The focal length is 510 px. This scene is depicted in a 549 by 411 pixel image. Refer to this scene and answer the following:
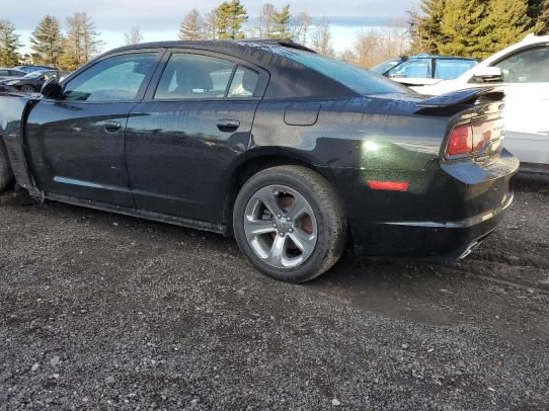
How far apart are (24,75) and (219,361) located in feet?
103

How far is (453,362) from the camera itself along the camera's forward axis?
2384 mm

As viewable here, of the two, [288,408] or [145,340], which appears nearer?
[288,408]

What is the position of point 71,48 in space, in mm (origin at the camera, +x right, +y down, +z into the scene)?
(-28820, -22353, 71076)

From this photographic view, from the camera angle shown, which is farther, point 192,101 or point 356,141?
point 192,101

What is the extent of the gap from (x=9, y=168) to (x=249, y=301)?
114 inches

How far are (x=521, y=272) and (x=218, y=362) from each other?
7.51ft

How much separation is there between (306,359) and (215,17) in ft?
208

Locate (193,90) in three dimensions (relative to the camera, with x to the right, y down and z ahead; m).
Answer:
(-0.57, -0.81, 3.54)

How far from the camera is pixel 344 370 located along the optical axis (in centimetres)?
230

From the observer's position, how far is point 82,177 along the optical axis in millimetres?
3998

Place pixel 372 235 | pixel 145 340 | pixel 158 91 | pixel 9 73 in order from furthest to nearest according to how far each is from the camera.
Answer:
pixel 9 73
pixel 158 91
pixel 372 235
pixel 145 340

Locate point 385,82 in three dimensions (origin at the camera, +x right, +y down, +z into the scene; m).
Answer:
(0.80, -0.88, 3.65)

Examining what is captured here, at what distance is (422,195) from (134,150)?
6.69 ft

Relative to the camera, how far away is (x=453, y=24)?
33437 mm

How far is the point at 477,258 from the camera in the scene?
12.3 ft

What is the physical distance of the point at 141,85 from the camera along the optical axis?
3.76 m

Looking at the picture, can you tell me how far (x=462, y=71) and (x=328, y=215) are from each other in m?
10.1

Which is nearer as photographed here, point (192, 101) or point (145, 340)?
point (145, 340)

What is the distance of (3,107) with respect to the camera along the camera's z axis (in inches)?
174

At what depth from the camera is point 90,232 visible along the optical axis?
4.08m

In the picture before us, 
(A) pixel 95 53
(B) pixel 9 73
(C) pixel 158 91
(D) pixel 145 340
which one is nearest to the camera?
(D) pixel 145 340

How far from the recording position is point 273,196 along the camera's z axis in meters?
3.19
